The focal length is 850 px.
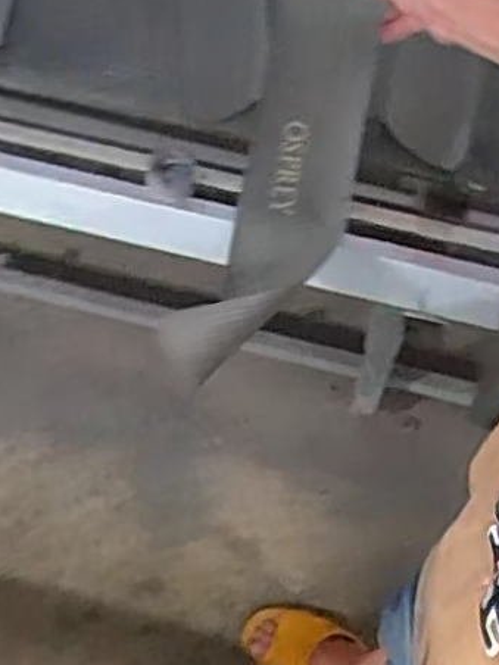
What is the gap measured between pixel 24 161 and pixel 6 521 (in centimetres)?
75.1

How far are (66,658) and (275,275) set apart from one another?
808mm

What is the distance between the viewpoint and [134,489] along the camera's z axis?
130.4 cm

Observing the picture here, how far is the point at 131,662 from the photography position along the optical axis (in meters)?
1.203

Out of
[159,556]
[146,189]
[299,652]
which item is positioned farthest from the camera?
[159,556]

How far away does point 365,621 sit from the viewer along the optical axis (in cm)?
124.5

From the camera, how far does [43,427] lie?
1.325 metres

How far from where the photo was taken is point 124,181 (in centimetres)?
67.2

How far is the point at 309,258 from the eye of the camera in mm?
632

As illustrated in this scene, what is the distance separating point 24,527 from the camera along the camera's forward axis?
128.8cm

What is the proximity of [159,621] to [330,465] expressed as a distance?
339mm

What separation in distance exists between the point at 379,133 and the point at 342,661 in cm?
73.6

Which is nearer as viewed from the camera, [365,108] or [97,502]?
[365,108]

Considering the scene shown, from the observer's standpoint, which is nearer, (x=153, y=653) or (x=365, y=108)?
(x=365, y=108)

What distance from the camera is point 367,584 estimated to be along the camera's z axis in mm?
1267

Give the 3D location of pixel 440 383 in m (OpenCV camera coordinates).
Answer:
(0.284, 0.074, 1.270)

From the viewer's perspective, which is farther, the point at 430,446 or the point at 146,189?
the point at 430,446

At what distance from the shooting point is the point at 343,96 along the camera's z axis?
27.08 inches

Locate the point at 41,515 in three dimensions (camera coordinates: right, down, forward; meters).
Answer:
(-0.308, 0.270, 1.295)

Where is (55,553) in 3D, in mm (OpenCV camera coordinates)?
(-282, 320, 1270)

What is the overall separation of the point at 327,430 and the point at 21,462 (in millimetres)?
478

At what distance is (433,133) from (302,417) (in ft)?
2.367

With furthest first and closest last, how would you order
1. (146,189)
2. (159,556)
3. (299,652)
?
(159,556)
(299,652)
(146,189)
